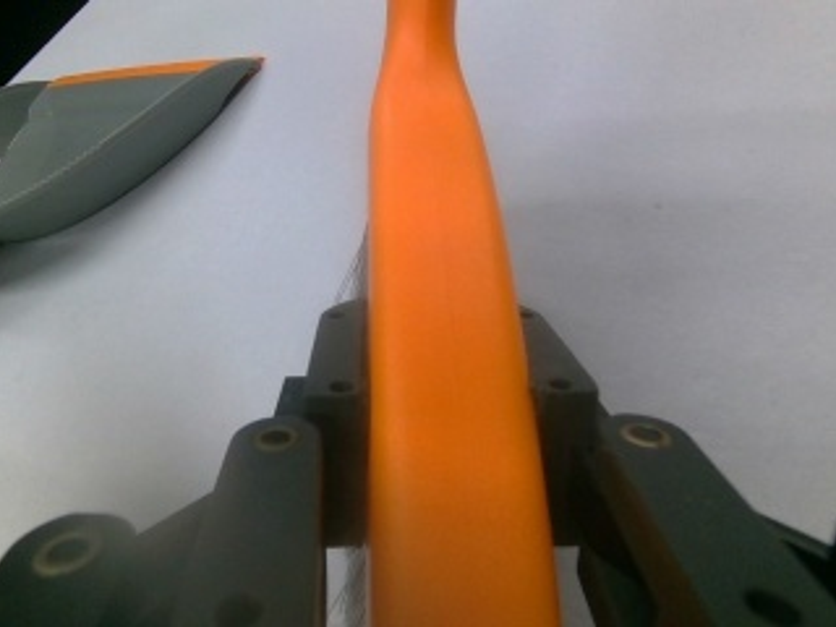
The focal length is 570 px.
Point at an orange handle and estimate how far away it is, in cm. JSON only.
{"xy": [458, 515], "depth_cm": 6.7}
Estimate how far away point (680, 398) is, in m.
0.122
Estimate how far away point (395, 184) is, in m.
0.091
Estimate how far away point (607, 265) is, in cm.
14.7
